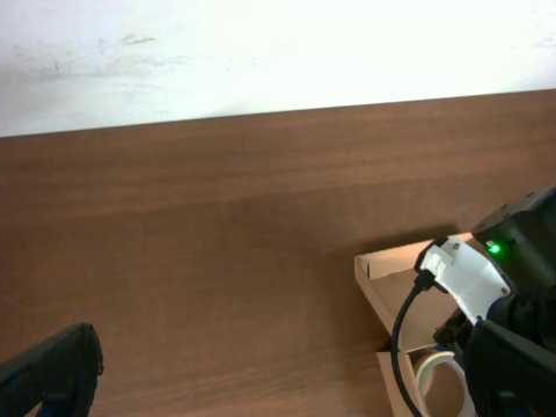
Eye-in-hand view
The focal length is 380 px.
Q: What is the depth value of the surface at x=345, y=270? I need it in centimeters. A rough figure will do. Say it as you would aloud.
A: Fifty-four centimetres
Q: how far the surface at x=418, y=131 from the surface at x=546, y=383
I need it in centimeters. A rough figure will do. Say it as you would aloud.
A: Sixty-two centimetres
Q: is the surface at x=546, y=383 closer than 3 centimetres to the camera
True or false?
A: False
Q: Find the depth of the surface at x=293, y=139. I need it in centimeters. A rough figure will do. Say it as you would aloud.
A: Sixty-two centimetres
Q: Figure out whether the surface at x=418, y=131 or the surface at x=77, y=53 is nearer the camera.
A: The surface at x=77, y=53
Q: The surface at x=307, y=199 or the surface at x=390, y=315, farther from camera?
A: The surface at x=307, y=199
